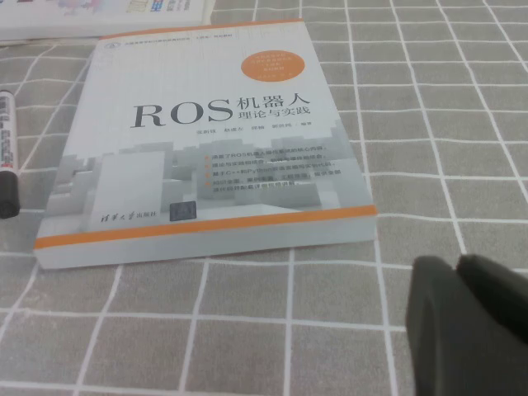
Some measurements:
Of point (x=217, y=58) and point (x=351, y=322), point (x=351, y=322) is lower.
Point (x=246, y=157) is 2 centimetres above the work surface.
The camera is 22 centimetres above the work surface.
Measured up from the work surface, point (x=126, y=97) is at 2 centimetres.
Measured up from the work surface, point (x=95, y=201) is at 2 centimetres.
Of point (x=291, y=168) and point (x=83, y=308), point (x=291, y=168) is higher.
